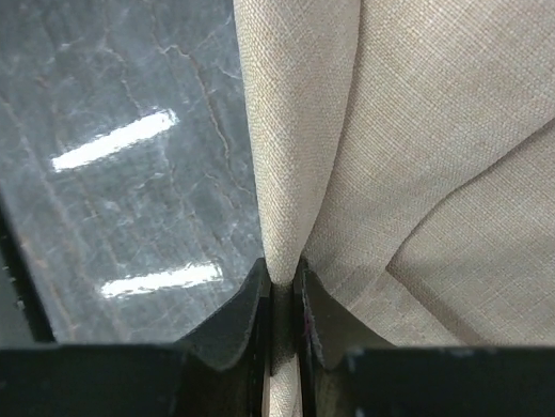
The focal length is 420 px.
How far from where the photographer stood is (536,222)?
4.84 inches

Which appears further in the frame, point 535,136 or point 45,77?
point 45,77

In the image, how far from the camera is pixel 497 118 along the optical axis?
11.6 centimetres

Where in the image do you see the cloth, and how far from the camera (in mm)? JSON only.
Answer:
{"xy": [302, 170], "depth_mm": 121}

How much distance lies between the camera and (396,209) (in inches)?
5.36

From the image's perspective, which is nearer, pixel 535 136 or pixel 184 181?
pixel 535 136

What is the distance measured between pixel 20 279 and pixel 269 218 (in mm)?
217

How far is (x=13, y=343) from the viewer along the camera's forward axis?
0.28 m

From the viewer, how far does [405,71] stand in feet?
0.40

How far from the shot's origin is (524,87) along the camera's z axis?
0.363 ft

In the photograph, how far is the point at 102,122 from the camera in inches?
7.91

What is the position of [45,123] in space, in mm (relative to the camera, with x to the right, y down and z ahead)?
(-121, -44, 219)

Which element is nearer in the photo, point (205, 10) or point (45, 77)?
point (205, 10)

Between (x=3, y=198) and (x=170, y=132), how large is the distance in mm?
137

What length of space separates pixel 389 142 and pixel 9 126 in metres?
0.21

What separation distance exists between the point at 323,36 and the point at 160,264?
0.445 feet

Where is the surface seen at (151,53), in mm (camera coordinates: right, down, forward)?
(-54, -66, 180)

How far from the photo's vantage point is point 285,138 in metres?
0.12
